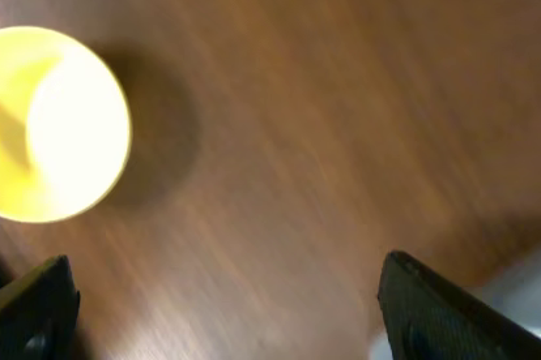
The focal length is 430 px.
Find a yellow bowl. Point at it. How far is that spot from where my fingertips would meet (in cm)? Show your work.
Where the fingertips would meet: at (228, 276), depth ≈ 9.5 cm
Yellow bowl: at (29, 112), depth ≈ 29.9 cm
Forward = object depth - fingertip depth = 29.9 - 9.5 = 20.4 cm
Right of the fingertips ≈ -14.3 cm
Down from the fingertips ≈ -4.3 cm
Straight-line distance = sqrt(forward^2 + right^2 + down^2) = sqrt(20.4^2 + (-14.3)^2 + (-4.3)^2) = 25.3 cm
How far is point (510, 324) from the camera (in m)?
0.062
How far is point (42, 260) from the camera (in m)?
0.315
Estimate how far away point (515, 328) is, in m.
0.061
